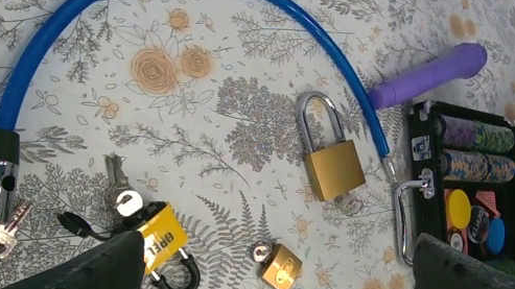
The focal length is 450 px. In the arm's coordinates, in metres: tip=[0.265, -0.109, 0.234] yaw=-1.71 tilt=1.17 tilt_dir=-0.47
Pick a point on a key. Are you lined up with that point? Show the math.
Key: pixel (123, 199)
Going straight down, the gripper lands at: (92, 254)
Error right in the image: about 0.016 m
Error up in the image: about 0.040 m
Image right, in the arm's axes = (cos(yaw), sin(yaw)) = (cos(-1.71), sin(-1.71)) = (-0.139, -0.990)
Image up, in the arm's axes = (-sin(yaw), cos(yaw)) = (0.990, -0.139)
Move = error right * image right + error up * image up = 0.016 * (-0.139, -0.990) + 0.040 * (0.990, -0.139) = (0.037, -0.021) m
New position = tip + move = (0.265, -0.109) + (0.037, -0.021) = (0.302, -0.130) m
Length of the move = sqrt(0.037^2 + (-0.021)^2) = 0.043 m
Lined up (within 0.02 m)? 0.043 >= 0.02, so no
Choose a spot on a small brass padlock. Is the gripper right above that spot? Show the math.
Small brass padlock: pixel (335, 173)
Going straight down, the gripper lands at: (92, 254)
Error right in the image: about 0.227 m
Error up in the image: about 0.086 m
Image right, in the arm's axes = (cos(yaw), sin(yaw)) = (cos(-1.71), sin(-1.71)) = (-0.139, -0.990)
Image up, in the arm's axes = (-sin(yaw), cos(yaw)) = (0.990, -0.139)
Move = error right * image right + error up * image up = 0.227 * (-0.139, -0.990) + 0.086 * (0.990, -0.139) = (0.054, -0.237) m
New position = tip + move = (0.265, -0.109) + (0.054, -0.237) = (0.319, -0.346) m
Length of the move = sqrt(0.054^2 + (-0.237)^2) = 0.243 m
Lined up (within 0.02 m)? 0.243 >= 0.02, so no
